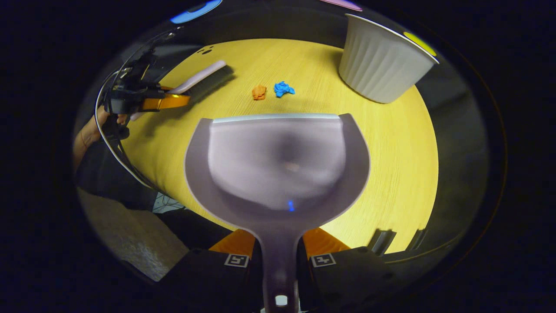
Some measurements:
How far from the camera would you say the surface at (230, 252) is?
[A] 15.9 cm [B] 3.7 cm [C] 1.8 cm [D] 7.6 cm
D
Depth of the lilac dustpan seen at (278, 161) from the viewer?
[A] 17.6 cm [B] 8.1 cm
A
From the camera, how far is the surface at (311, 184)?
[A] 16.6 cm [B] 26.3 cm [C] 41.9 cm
A
